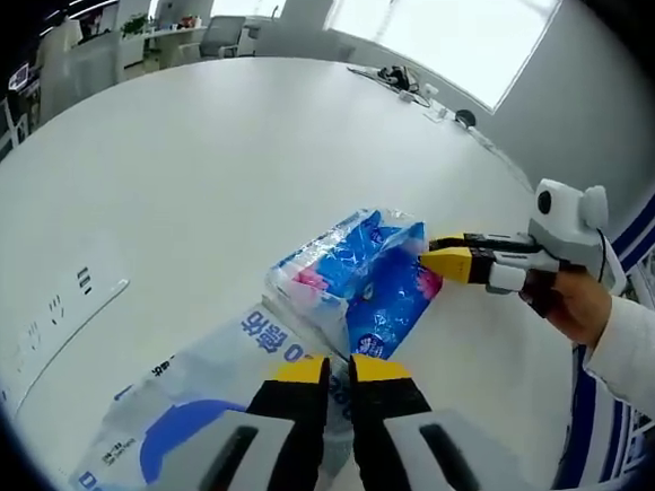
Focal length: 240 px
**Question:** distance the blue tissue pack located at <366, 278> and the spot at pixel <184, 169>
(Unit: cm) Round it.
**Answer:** approx. 21 cm

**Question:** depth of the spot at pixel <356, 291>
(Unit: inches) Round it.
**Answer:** approx. 6 in

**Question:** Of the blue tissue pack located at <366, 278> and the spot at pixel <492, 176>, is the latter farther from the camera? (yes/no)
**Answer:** yes

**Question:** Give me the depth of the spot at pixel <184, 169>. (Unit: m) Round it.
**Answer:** approx. 0.21 m

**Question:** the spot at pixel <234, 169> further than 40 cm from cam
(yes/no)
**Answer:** no

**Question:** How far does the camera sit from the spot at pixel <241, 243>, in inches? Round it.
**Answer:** approx. 7 in

